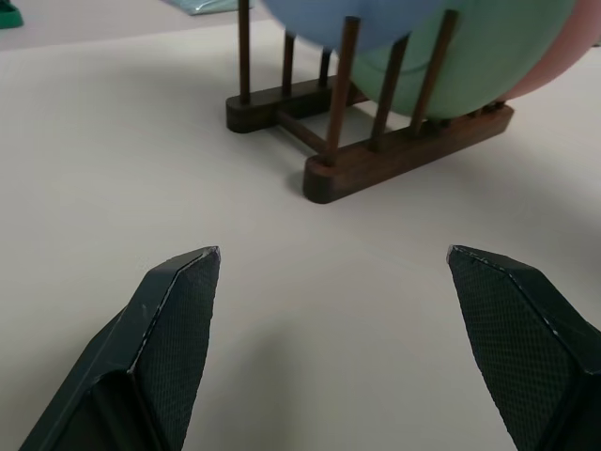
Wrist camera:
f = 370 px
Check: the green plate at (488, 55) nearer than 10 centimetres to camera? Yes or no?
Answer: No
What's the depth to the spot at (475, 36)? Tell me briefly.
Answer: Maybe 20 centimetres.
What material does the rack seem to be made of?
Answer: Dark brown wood
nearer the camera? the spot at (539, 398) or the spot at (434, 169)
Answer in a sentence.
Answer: The spot at (539, 398) sits closer.
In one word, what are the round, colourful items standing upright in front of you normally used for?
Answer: Eating
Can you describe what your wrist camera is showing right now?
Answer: A dark wooden rack stands on a pale tabletop, holding blue, green and pink dishes upright. My two dark gripper fingers are open at the bottom corners, with nothing between them but bare table. Part of a green object and something pale and bluish are cut off at the top left.
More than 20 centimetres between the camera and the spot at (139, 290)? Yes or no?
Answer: No
